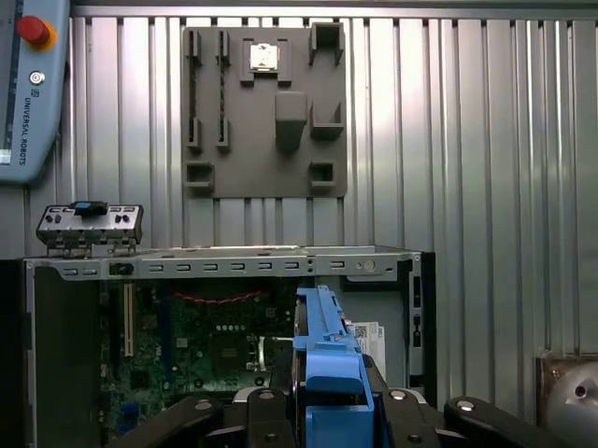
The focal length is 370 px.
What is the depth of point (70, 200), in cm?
46.0
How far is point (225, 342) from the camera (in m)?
0.454
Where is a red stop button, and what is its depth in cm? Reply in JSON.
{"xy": [33, 31], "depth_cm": 41.0}
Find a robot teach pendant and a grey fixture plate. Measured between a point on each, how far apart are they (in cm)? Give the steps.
Robot teach pendant: at (28, 93), depth ≈ 42.6 cm
Grey fixture plate: at (263, 112), depth ≈ 46.6 cm
Difference across the image ≈ 27.2 cm
Depth difference = 46.6 − 42.6 = 4.0 cm
Total distance = √(difference across the image² + depth difference²) = √(27.2² + 4.0²) = 27.5 cm
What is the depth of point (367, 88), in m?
0.483
